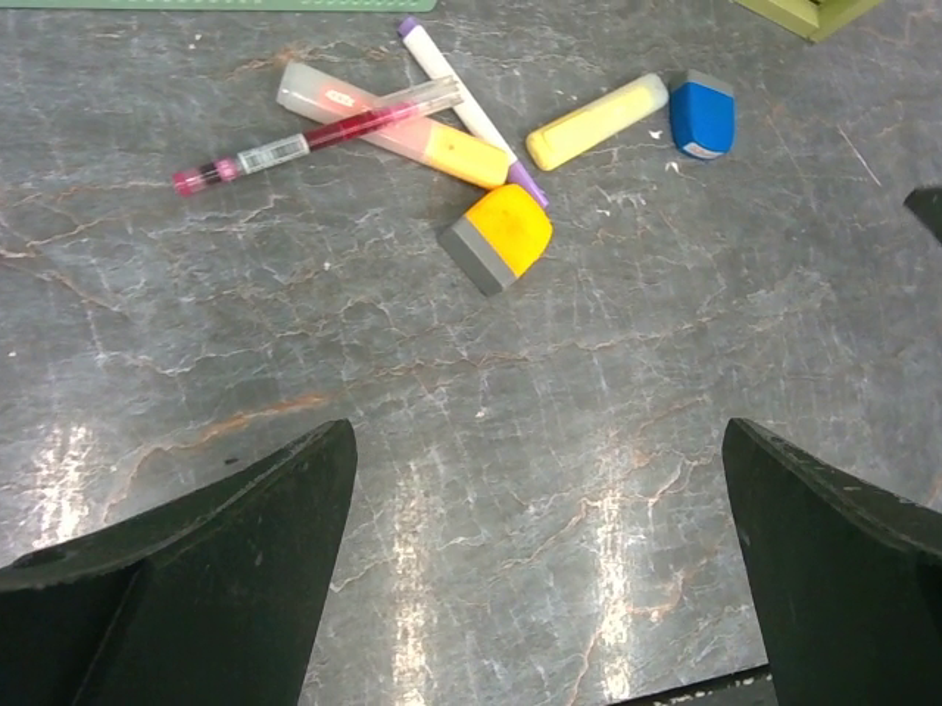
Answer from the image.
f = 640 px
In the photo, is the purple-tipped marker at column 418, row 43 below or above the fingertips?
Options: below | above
above

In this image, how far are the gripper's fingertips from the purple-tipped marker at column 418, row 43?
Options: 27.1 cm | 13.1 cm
27.1 cm

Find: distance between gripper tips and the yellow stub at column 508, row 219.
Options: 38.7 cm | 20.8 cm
20.8 cm

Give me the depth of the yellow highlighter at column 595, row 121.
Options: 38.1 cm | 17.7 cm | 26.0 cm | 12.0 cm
38.1 cm

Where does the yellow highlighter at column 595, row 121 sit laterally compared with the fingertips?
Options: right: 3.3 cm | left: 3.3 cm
right: 3.3 cm

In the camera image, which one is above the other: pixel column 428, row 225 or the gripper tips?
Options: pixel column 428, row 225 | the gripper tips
pixel column 428, row 225

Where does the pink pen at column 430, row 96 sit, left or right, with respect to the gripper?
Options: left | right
left

